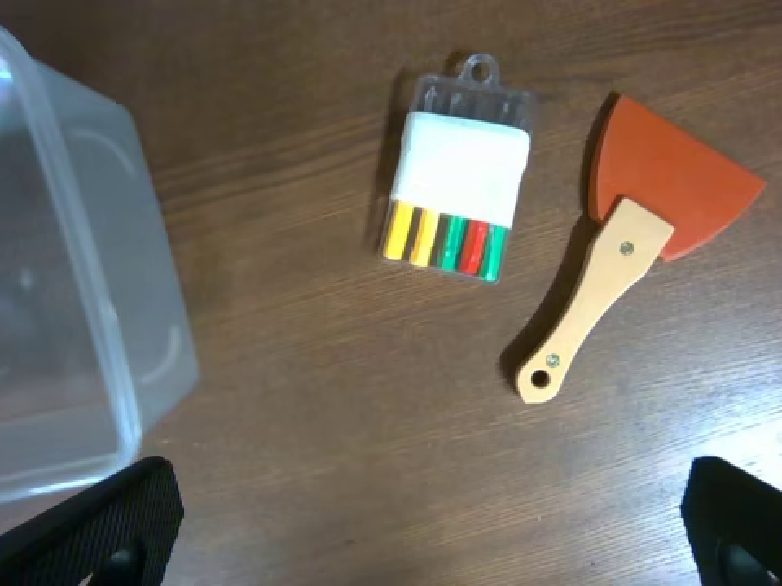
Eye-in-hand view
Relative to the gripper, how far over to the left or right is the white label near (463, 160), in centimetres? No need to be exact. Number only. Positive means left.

-2

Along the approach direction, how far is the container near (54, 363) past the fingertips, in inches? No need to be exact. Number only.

9

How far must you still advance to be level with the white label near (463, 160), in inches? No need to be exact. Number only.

9

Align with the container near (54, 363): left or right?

left

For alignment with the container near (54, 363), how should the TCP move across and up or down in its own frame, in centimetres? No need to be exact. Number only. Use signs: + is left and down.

(24, 12)

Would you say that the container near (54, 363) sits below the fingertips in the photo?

no

